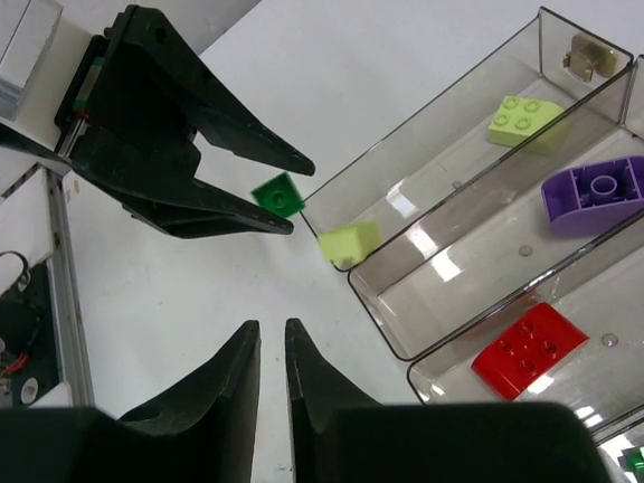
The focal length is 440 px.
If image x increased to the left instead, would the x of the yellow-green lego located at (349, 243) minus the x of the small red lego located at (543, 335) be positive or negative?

Positive

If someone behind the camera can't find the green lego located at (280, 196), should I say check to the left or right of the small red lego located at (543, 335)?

Left

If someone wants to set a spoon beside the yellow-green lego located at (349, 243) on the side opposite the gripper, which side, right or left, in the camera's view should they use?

Right

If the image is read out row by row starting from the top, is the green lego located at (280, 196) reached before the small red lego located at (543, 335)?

Yes

